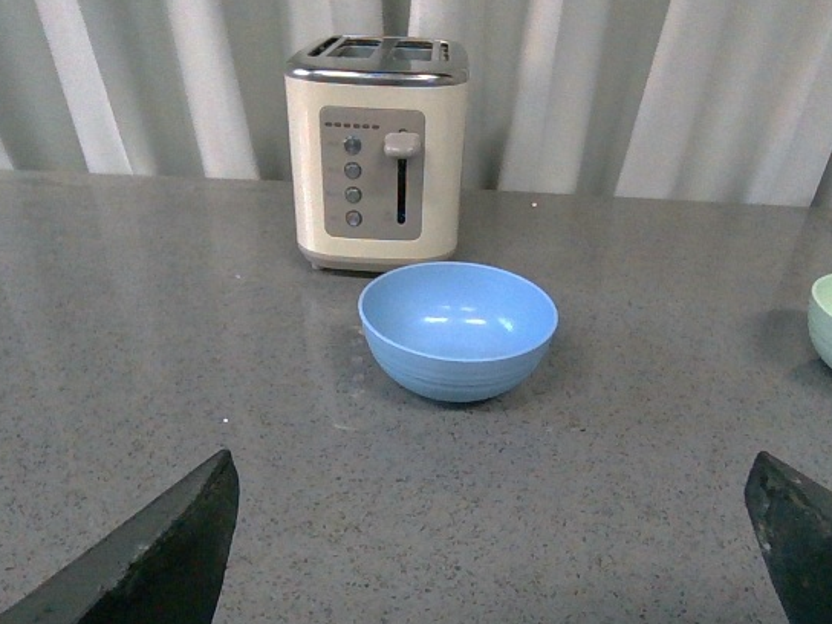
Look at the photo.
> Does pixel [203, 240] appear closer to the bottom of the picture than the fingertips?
no
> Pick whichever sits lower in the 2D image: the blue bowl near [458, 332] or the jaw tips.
the jaw tips
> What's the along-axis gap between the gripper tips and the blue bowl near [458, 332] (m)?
0.335
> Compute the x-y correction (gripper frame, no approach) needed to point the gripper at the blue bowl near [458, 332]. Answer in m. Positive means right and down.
0.014, 0.157
